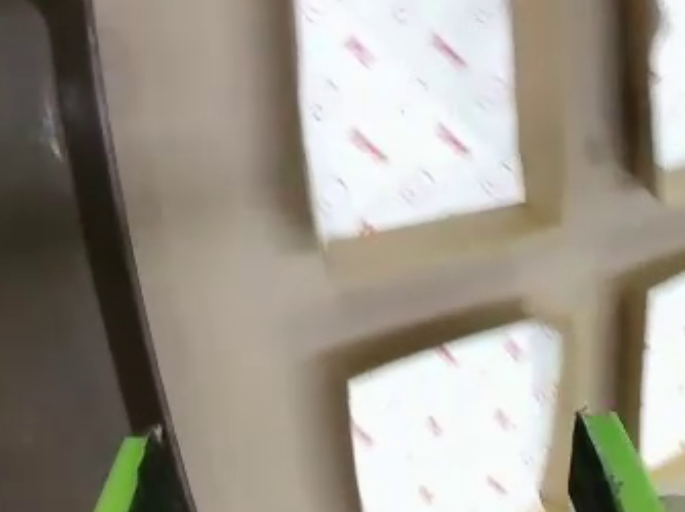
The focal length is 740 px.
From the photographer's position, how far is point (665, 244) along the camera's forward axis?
1.436 feet

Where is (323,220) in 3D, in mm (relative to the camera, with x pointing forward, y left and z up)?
(341, 9, 16)

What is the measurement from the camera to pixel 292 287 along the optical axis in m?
0.351

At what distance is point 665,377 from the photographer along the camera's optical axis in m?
0.448

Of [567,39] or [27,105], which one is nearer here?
[27,105]

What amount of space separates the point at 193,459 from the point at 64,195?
5.66 inches

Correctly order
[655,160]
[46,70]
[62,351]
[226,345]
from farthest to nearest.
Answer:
1. [655,160]
2. [226,345]
3. [62,351]
4. [46,70]

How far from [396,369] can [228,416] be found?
89 mm

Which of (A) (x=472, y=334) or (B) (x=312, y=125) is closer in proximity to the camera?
(B) (x=312, y=125)

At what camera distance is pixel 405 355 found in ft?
1.263

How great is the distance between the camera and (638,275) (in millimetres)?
434

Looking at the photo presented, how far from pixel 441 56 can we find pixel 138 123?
0.480 ft

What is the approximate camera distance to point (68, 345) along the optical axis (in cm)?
31.3

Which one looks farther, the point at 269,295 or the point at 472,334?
the point at 472,334

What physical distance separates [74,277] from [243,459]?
4.97 inches

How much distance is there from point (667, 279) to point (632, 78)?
135 mm

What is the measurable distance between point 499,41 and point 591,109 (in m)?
0.075

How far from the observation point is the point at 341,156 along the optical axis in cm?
34.0

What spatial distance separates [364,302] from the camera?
0.368 m

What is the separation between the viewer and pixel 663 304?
0.425 meters

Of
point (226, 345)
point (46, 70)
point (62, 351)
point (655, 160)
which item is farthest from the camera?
point (655, 160)

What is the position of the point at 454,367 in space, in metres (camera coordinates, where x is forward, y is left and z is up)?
(0.395, -0.060, -0.061)

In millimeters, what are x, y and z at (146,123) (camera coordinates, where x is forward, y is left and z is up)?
(307, 84, 55)
